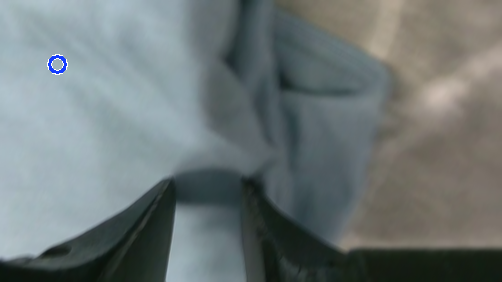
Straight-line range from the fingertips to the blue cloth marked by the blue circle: 8.5 centimeters.
